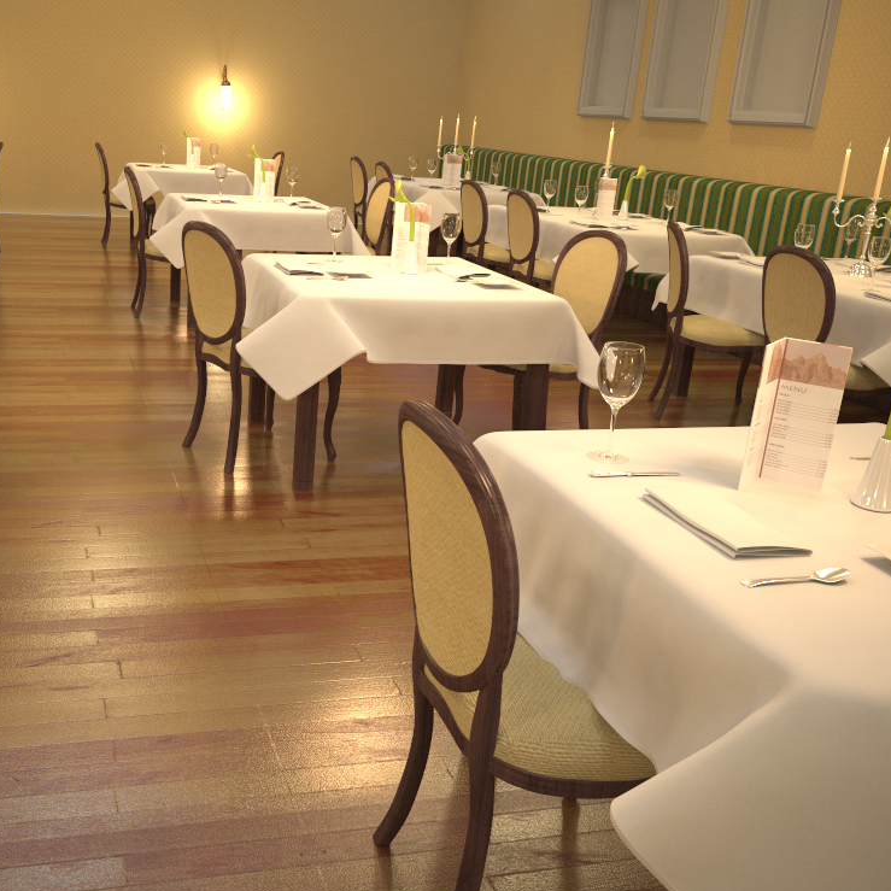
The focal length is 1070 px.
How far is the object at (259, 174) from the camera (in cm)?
713.2
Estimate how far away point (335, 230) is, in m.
4.555
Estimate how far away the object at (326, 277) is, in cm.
413.4
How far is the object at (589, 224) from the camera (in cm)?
688.5
